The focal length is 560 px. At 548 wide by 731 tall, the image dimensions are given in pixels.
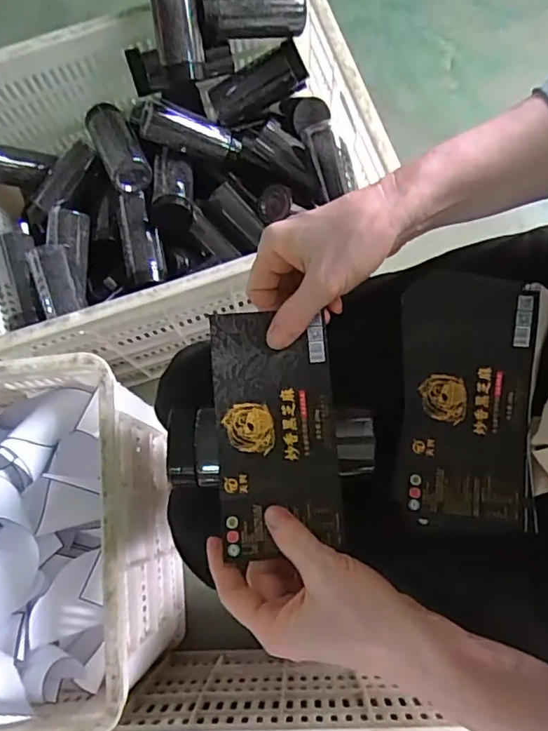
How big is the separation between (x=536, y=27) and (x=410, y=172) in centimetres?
110.0

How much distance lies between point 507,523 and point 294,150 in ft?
2.239

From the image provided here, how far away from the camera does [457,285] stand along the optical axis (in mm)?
432

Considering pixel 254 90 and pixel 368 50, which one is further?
pixel 368 50

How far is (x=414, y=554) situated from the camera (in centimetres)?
41.2

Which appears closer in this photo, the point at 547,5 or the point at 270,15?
the point at 270,15

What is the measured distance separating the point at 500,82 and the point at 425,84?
0.144 meters

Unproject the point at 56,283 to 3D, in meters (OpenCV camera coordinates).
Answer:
(-0.315, -0.117, 0.817)

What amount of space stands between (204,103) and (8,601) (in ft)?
2.552

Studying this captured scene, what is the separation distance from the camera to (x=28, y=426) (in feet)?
2.409

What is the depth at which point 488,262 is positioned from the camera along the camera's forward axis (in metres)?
0.469

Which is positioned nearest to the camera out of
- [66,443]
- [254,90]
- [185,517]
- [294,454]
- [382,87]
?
[294,454]

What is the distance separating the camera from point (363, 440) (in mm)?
422

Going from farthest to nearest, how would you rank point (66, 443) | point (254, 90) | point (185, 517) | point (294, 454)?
point (254, 90) > point (66, 443) > point (185, 517) > point (294, 454)

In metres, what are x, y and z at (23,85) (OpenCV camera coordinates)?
(-0.364, -0.406, 0.830)

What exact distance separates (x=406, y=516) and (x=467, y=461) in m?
0.063

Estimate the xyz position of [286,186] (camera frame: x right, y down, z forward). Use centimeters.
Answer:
(2.0, -28.9, 91.1)

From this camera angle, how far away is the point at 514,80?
1116mm

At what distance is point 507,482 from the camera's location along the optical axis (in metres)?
0.413

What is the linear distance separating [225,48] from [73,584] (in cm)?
76.1

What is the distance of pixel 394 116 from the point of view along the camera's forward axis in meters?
1.125

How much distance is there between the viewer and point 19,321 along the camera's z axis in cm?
83.7

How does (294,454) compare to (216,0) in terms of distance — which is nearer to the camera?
(294,454)
